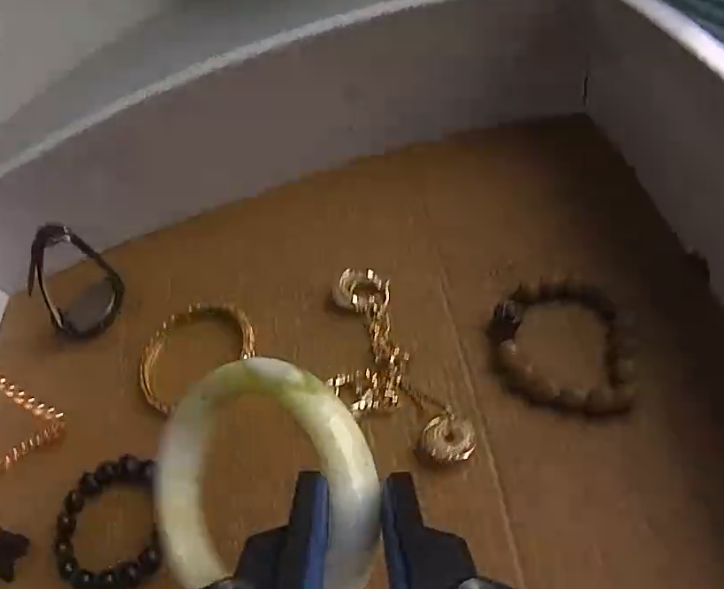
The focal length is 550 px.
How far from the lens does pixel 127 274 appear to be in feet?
1.034

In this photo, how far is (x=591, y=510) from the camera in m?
0.172

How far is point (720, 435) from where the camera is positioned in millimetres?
173

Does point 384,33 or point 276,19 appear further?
point 276,19

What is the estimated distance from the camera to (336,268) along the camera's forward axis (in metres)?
0.273

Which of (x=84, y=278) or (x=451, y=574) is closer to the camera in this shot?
(x=451, y=574)

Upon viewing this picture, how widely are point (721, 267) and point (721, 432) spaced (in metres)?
0.078

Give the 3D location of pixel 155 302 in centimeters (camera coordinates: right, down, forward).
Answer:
(-11.7, 0.3, 29.3)

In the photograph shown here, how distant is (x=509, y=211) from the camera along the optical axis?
0.269m

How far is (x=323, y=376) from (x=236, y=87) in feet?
0.517

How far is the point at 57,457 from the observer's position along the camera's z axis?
0.806 ft

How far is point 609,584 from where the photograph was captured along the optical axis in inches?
6.05

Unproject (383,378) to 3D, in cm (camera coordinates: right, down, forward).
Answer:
(0.9, 3.5, 22.8)

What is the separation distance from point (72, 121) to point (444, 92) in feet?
1.484

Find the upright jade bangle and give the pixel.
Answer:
(260, 483)

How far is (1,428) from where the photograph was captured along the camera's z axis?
0.271m

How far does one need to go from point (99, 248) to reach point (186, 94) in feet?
0.429

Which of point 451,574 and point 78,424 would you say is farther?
point 78,424
